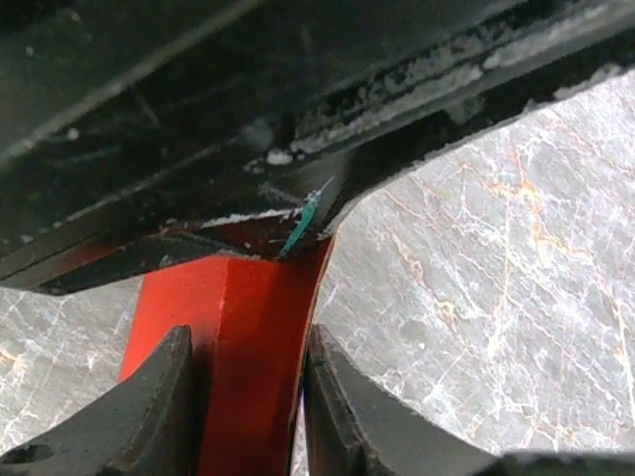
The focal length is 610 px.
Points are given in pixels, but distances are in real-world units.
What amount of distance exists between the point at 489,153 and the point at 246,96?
0.283 m

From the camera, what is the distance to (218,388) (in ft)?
0.413

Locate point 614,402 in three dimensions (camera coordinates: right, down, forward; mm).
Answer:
(147, 82, 313)

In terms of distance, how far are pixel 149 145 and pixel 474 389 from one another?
0.834ft

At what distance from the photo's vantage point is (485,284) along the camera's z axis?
0.288 meters

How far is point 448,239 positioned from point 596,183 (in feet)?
0.359

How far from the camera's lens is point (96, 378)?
0.645ft

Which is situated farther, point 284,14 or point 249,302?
point 249,302

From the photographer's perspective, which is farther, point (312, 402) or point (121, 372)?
point (121, 372)

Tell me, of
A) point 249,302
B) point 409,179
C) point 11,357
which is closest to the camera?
point 249,302

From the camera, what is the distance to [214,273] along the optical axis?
0.468ft

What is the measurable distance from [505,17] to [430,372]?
0.231 metres

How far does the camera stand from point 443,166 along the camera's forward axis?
0.291 metres

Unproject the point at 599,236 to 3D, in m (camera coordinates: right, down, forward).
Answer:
(0.146, 0.000, 0.332)

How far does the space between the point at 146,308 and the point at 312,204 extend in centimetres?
10.3

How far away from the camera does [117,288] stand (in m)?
0.207

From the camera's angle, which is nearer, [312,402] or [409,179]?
[312,402]

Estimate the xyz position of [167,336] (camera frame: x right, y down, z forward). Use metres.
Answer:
(-0.033, 0.022, 0.131)

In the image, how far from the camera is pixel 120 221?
0.061m

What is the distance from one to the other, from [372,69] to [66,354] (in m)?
0.184

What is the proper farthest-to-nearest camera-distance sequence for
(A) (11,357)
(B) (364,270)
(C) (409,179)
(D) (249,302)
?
(C) (409,179), (B) (364,270), (A) (11,357), (D) (249,302)

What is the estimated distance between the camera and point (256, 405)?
4.99 inches

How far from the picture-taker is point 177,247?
4.20 inches
